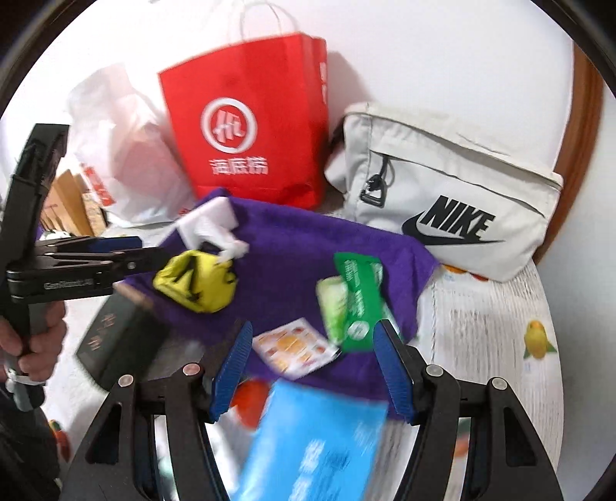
**Question:** Depth ordering question: point <179, 211> in front of point <261, 180> relative to the camera? Return a boolean.
**Answer:** false

**Question:** distance point <387, 265> and point <324, 179>
**Answer:** approx. 0.172 m

**Question:** Which is more close to camera, point <324, 179> or point <387, 265>?
**Answer:** point <387, 265>

**Question:** closest to cam between point <455, 253> and point <268, 218>?
**Answer:** point <455, 253>

**Question:** What's the range from the camera to point <241, 83>?
**Answer:** approx. 0.224 m

**Question:** For the log: distance between point <268, 218> and point <179, 211>?
**Answer:** approx. 0.194 m

